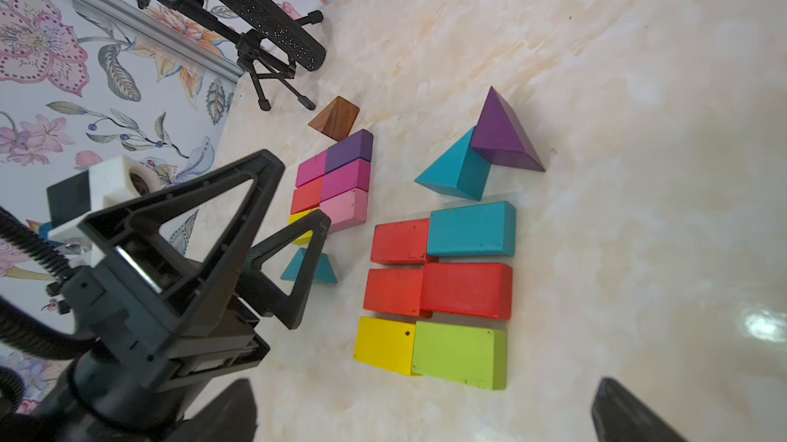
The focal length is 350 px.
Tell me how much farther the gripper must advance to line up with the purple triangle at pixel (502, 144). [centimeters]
14.2 cm
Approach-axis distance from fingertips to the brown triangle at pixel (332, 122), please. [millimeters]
309 mm
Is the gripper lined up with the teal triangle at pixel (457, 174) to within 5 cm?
Yes
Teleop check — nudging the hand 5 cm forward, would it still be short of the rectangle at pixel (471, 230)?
Yes
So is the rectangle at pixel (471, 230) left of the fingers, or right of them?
Right
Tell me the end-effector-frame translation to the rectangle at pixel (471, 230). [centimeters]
2.9 cm to the right, then 2.6 cm down, then 13.3 cm forward
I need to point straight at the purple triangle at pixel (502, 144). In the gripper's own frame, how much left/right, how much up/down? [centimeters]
4.6 cm to the right, then 2.5 cm up
